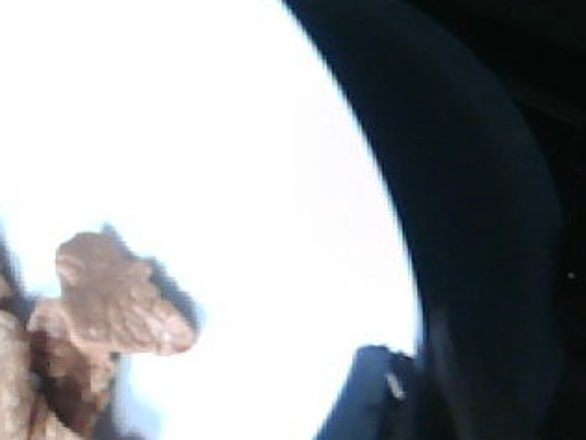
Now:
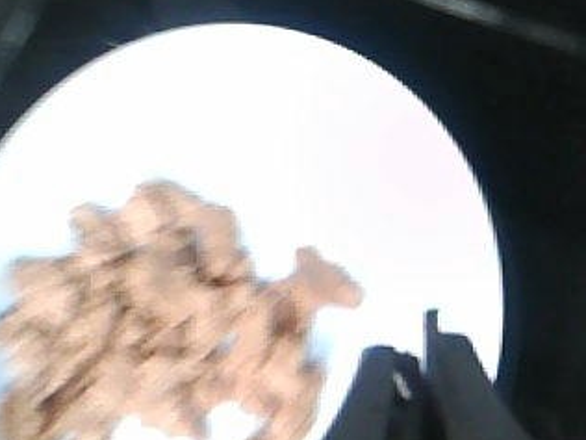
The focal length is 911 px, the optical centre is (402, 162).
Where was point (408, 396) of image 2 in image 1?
on the gripper
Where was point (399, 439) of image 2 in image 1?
on the gripper
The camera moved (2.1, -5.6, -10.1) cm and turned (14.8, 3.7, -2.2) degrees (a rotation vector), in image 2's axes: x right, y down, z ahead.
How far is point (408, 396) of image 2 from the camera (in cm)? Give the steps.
In image 1: it moves with the camera, so can't triangulate
Estimated depth ≈ 9.7 cm
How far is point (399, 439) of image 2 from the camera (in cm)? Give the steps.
In image 1: it moves with the camera, so can't triangulate
Estimated depth ≈ 8.8 cm
